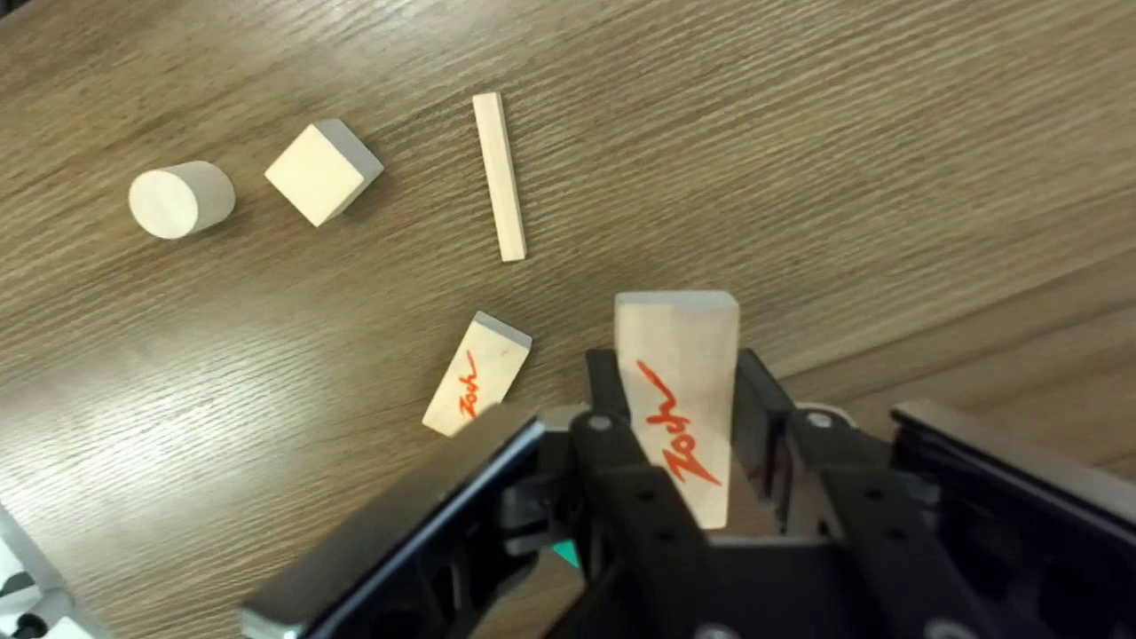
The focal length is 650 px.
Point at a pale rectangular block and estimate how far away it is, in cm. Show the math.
Pixel: (494, 347)
Endpoints: (449, 366), (504, 394)
Apparent size = √((504 − 449)² + (394 − 366)²) = 62 px
Physical size ≈ 2.8 cm
Depth = focal length × physical size ÷ apparent size = 650 × 2.8 ÷ 62 = 29.4 cm
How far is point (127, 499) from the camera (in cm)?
35.6
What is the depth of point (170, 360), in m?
0.323
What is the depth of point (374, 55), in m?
0.267
